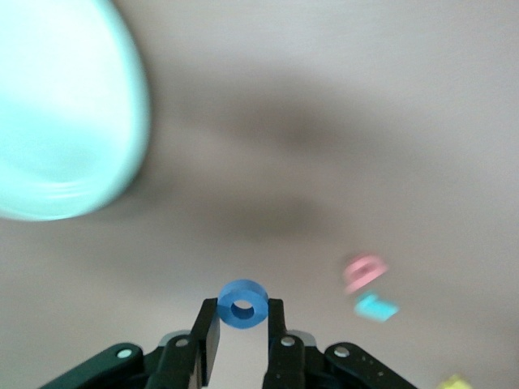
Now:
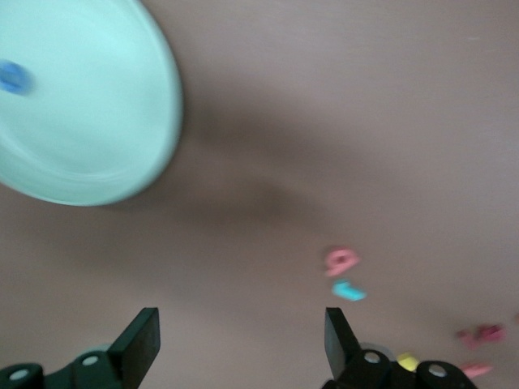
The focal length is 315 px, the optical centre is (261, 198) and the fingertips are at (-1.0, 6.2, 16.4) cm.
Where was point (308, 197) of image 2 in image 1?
[321, 195]
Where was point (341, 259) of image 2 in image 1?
[365, 268]
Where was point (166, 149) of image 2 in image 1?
[137, 144]
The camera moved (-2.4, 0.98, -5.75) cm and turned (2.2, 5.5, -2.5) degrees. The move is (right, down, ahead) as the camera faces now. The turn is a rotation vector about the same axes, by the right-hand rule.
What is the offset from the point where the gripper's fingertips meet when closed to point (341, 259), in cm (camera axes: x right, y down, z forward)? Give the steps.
Same point in image 1: (365, 268)
Lens distortion: small
Without the rotation = (365, 268) rotated by (-2.2, -5.5, 2.5) degrees = (330, 283)
Parallax in y = 283 − 259 = 24 px
Pixels from centre = 283 − 198 = 85 px
Depth = (focal length × move down − pixels from centre × move ahead) / parallax = (315 × 0.98 − 85 × (-5.75)) / 24 = (308.7 − (-488.75)) / 24 = 797.45 / 24 = 33.2 cm
Right of the camera = (x − centre x) × depth / focal length = (341 − 261) × 33.2 / 315 = 8.4 cm
Down from the camera = (y − centre y) × depth / focal length = (259 − 198) × 33.2 / 315 = 6.4 cm
From the fingertips = (right, down, depth) − fingertips = (8.4, 6.4, 33.2) − (-1.0, 6.2, 16.4) = (9.4, 0.2, 16.8) cm
Would closing now pinch that exact spot? no
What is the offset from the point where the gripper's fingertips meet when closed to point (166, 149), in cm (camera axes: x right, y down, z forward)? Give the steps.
Same point in image 1: (137, 144)
Lens distortion: small
Without the rotation = (137, 144) rotated by (-2.2, -5.5, 2.5) degrees = (104, 148)
Parallax in x = 104 − 166 = -62 px
Pixels from centre = 104 − 261 = -157 px
Depth = (focal length × move right − pixels from centre × move ahead) / parallax = (315 × (-2.4) − (-157) × (-5.75)) / (-62) = (-756 − 902.75) / (-62) = -1658.75 / (-62) = 26.8 cm
Right of the camera = (x − centre x) × depth / focal length = (166 − 261) × 26.8 / 315 = -8.1 cm
Down from the camera = (y − centre y) × depth / focal length = (149 − 198) × 26.8 / 315 = -4.2 cm
From the fingertips = (right, down, depth) − fingertips = (-8.1, -4.2, 26.8) − (-1.0, 6.2, 16.4) = (-7.1, -10.4, 10.4) cm
Would closing now pinch that exact spot? no
